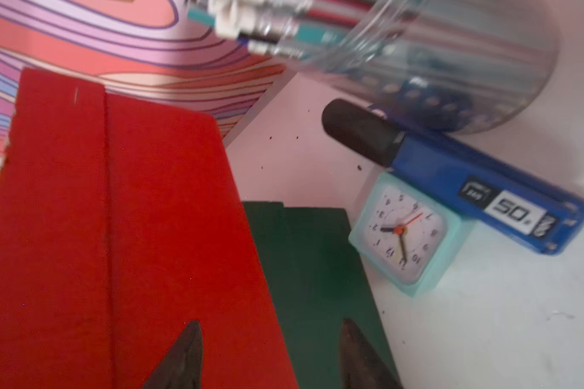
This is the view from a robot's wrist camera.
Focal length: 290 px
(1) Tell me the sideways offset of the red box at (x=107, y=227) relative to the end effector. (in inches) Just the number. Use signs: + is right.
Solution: -3.2
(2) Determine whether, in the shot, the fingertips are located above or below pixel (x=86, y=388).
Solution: Above.
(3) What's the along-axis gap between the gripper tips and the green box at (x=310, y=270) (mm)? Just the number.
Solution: 92
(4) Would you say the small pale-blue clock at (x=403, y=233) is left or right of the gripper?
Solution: right
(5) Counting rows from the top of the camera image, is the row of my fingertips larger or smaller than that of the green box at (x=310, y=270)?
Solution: Larger.
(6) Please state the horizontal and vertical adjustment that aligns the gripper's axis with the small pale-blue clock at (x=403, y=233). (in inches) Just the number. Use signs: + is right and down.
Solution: 3.4, 1.3
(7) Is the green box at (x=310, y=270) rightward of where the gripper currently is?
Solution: Yes.
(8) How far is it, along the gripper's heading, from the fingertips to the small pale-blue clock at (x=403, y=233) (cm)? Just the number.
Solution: 9.5
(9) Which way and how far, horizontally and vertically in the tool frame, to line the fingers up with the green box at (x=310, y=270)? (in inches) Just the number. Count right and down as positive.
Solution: 1.0, 2.4
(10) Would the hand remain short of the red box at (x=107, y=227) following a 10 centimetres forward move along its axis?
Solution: No.
